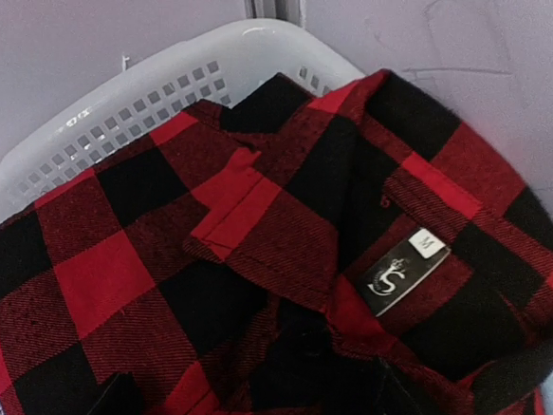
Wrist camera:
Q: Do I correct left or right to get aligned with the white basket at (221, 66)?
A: left
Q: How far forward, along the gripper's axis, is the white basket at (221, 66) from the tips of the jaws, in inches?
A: 6.0 in
